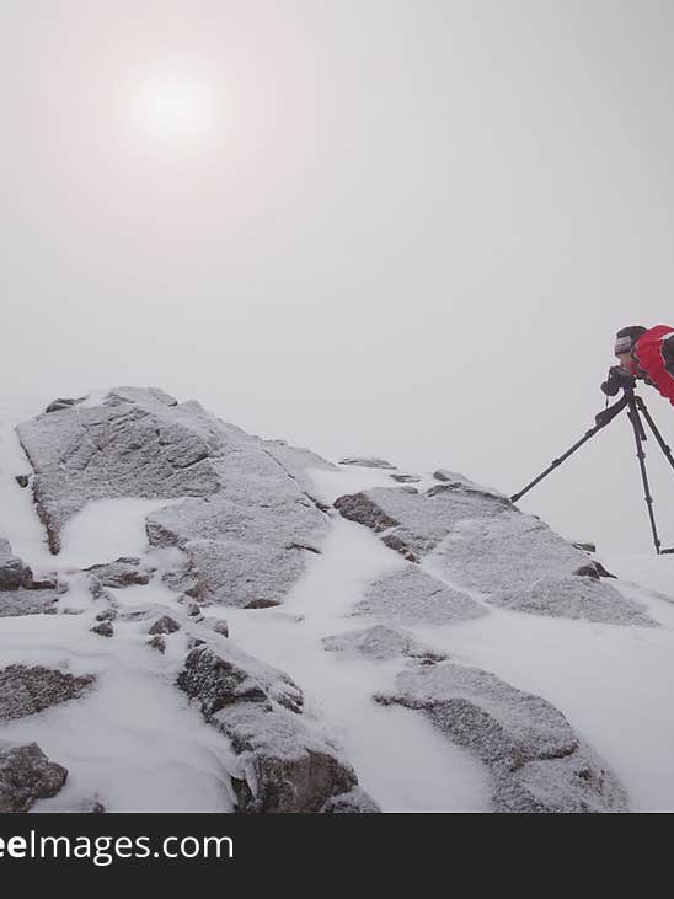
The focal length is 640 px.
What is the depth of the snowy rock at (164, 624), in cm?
334.4
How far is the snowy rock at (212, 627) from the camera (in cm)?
377.0
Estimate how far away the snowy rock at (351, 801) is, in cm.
235.5
